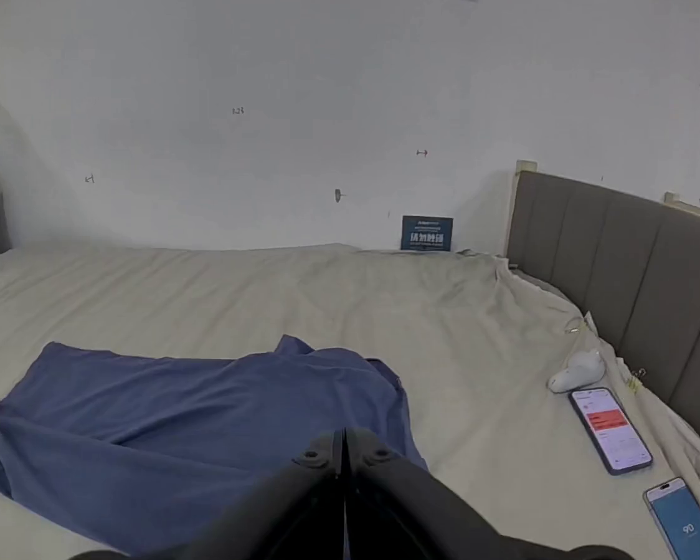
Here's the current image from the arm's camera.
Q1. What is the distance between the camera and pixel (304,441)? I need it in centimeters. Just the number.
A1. 39.6

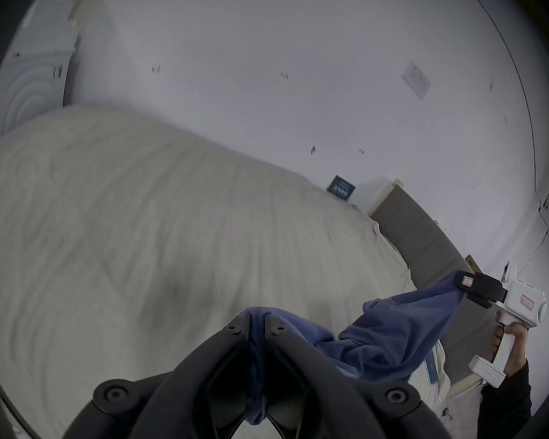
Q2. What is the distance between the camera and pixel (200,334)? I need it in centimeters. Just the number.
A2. 25.6

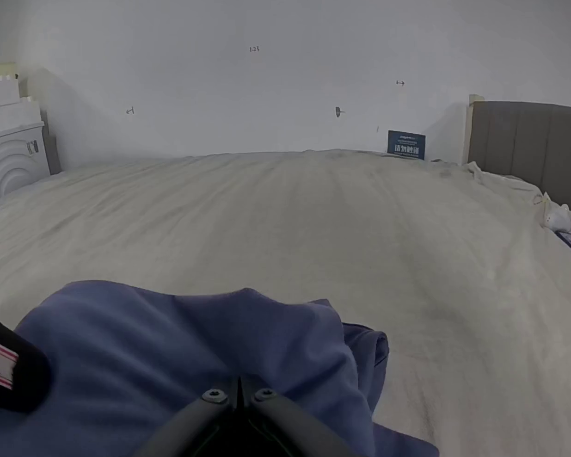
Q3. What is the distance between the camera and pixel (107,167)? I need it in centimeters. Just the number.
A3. 97.0

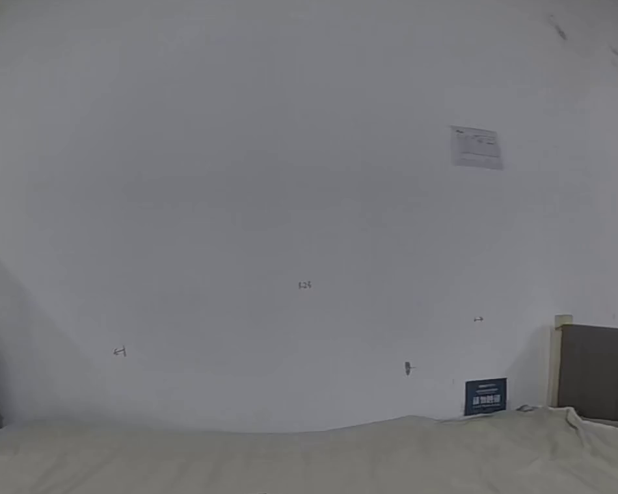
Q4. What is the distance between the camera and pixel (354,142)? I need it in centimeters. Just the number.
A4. 127.7

